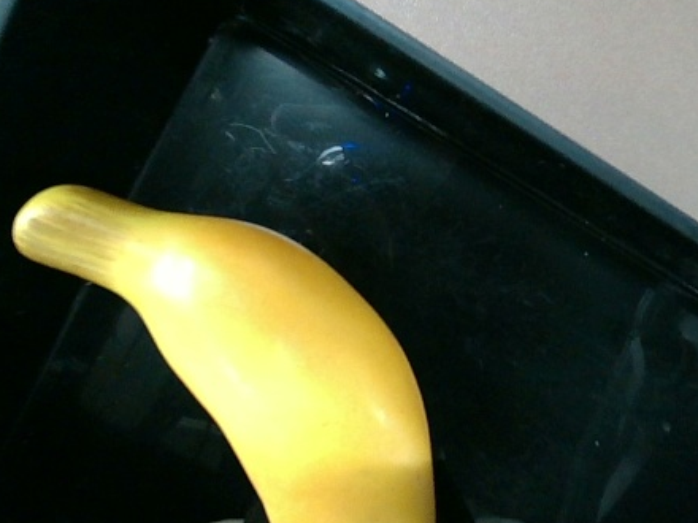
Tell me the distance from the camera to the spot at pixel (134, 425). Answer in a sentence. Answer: That's 24.7 cm.
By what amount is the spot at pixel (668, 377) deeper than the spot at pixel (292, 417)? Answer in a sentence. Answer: The spot at pixel (668, 377) is 11.8 cm farther back.
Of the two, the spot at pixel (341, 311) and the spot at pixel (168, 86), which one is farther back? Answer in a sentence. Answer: The spot at pixel (168, 86) is further.
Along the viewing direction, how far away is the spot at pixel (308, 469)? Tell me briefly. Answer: Roughly 11.7 cm.
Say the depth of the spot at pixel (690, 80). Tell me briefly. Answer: Looks like 21.1 cm.
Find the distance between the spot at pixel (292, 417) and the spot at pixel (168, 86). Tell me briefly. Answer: Around 13.2 cm.
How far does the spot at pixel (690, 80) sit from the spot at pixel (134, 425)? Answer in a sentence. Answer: It's about 24.7 cm.
